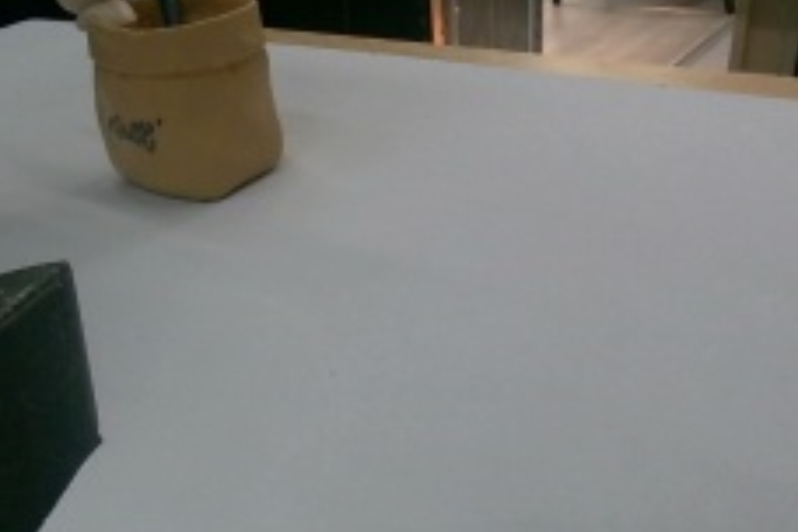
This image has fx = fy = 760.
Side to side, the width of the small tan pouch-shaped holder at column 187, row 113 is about 7.5 cm.
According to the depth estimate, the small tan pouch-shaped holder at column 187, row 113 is 32.0 cm from the camera.
